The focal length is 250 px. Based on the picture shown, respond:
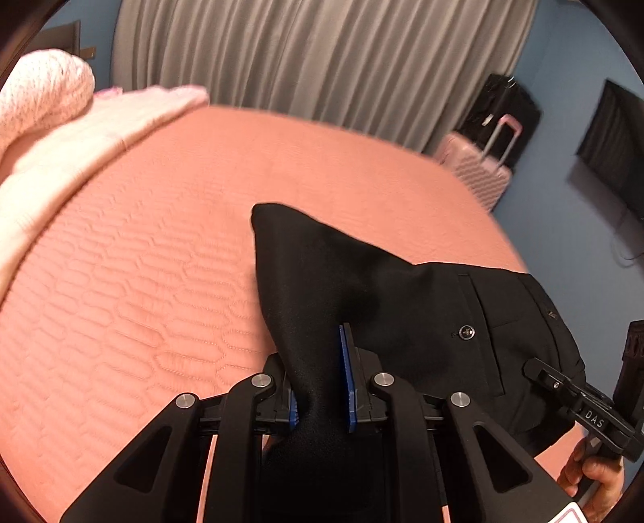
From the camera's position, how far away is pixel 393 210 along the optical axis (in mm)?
506

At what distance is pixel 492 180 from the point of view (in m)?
1.073

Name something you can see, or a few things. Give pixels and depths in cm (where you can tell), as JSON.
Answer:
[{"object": "black pants", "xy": [403, 306]}, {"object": "dark screen", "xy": [612, 145]}, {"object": "pocket button", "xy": [466, 332]}, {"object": "pink suitcase", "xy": [479, 173], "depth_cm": 107.0}, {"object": "pink quilted bed", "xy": [141, 282], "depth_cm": 25.0}]

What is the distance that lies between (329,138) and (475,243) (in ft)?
1.746

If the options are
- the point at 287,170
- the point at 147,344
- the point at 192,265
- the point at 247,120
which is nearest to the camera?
the point at 147,344

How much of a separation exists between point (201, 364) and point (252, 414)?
194 millimetres

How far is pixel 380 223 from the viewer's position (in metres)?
0.459

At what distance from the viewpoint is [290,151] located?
57.3 cm

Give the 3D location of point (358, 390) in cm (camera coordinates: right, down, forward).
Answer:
(1.4, 4.4, 7.9)

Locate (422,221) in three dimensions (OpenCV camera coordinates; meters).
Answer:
(0.230, -0.105, 0.513)

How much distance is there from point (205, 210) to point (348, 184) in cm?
31.5

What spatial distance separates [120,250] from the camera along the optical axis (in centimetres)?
26.5

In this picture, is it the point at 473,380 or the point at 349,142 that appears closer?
the point at 473,380

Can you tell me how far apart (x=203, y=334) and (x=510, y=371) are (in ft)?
1.020

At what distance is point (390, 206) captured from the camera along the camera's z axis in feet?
1.686

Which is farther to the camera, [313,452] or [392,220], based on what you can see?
[392,220]

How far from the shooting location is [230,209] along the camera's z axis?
1.240ft

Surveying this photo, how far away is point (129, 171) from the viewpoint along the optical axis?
1.228 feet
